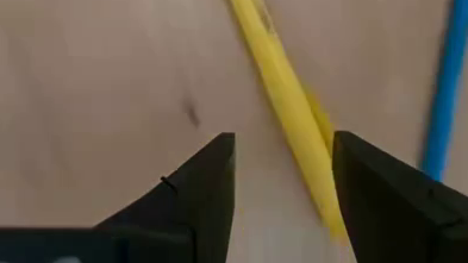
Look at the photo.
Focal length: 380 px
Scanning the image left to right, which of the blue pen at (449,68) or the yellow pencil at (262,44) would the arm reach last?
Answer: the blue pen
In the camera's view, should the gripper head right or left to get from the blue pen at (449,68) to the yellow pencil at (262,44)?
Answer: left
